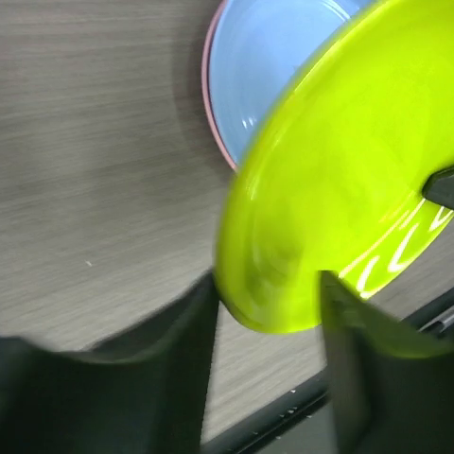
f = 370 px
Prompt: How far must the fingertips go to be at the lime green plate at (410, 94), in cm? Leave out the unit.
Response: 8.9

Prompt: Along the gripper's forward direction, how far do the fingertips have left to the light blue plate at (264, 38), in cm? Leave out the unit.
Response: 22.1

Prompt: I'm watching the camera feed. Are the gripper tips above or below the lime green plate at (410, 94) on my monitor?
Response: below

